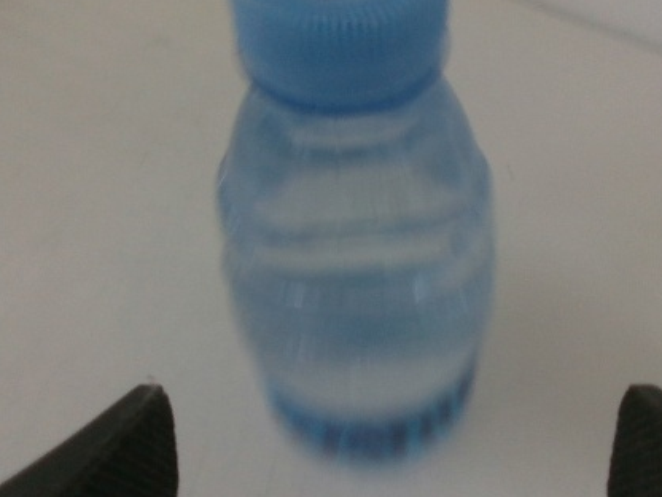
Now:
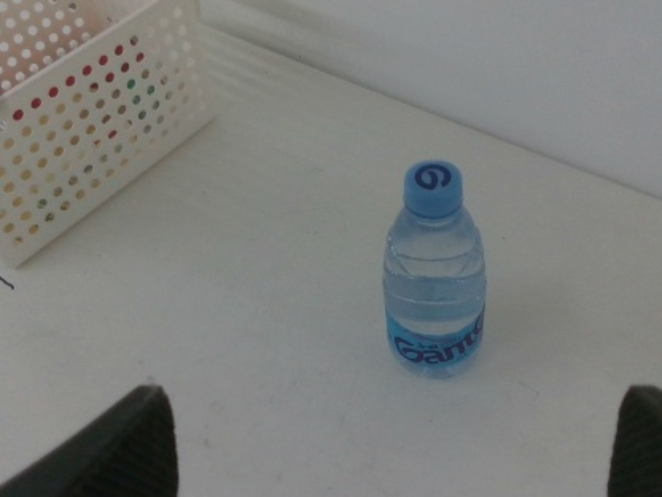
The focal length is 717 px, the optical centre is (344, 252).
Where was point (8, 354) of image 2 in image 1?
out of view
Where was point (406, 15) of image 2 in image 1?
out of view
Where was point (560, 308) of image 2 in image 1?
[634, 322]
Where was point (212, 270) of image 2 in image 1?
out of view
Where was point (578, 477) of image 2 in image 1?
out of view
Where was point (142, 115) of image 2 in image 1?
out of view
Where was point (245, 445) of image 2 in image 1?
out of view
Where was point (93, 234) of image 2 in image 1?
out of view
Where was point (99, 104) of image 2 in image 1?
out of view
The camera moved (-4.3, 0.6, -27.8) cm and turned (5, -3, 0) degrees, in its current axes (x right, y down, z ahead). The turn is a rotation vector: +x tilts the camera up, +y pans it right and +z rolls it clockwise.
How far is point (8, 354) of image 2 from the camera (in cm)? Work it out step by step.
Match in image 1: out of view, so can't triangulate
Estimated depth ≈ 51.9 cm
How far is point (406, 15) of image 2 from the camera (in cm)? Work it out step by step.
Match in image 1: out of view, so can't triangulate
Estimated depth ≈ 61.6 cm
